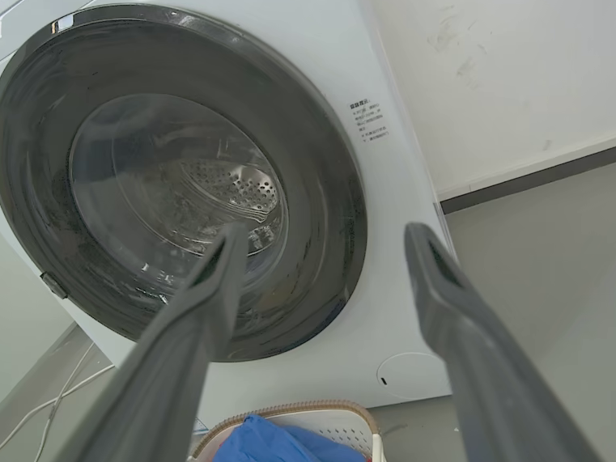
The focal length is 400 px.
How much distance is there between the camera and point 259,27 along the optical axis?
1.283ft

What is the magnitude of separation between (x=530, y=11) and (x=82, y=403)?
57.79 inches

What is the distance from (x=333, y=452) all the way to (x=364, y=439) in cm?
4.8

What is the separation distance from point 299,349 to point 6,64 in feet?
1.743

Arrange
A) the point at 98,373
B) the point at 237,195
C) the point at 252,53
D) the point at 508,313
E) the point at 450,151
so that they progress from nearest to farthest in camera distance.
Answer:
the point at 252,53
the point at 237,195
the point at 508,313
the point at 450,151
the point at 98,373

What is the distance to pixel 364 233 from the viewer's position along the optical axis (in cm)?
44.5

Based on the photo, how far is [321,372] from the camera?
65.0 cm

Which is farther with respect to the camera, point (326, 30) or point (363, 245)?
point (363, 245)

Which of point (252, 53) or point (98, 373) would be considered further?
point (98, 373)

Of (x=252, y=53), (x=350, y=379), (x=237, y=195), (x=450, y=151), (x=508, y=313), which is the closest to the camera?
(x=252, y=53)

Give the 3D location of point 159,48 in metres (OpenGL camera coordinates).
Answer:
(-0.146, 0.179, -0.387)

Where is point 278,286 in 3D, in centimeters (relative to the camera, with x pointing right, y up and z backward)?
(-4.1, -7.3, -53.8)

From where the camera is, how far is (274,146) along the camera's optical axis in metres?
0.432

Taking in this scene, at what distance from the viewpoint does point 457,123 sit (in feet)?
3.232

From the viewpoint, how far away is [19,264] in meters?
1.301

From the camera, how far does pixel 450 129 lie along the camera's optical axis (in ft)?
3.270

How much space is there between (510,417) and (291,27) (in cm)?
39.9

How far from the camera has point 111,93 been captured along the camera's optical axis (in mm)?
442

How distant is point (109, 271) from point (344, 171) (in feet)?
1.300

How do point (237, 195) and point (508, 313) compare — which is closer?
point (237, 195)

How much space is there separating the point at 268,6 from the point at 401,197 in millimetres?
248

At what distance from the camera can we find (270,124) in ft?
1.354

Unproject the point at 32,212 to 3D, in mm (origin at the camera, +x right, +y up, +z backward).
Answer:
(-368, 25, -538)
